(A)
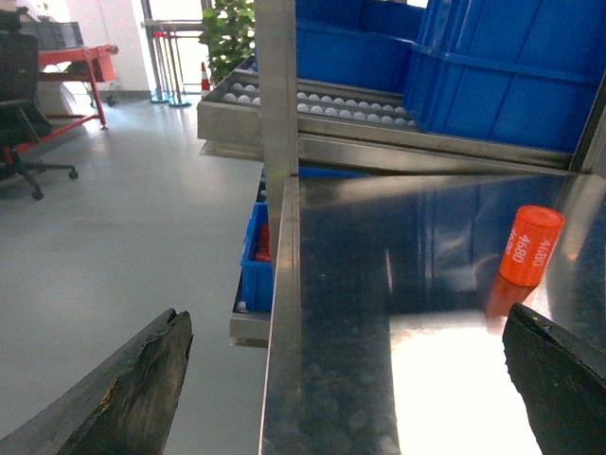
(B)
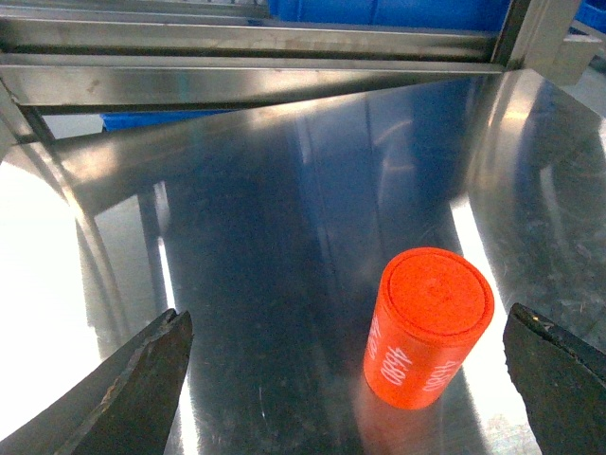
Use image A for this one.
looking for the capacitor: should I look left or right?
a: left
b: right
b
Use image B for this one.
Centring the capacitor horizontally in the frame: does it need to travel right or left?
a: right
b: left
b
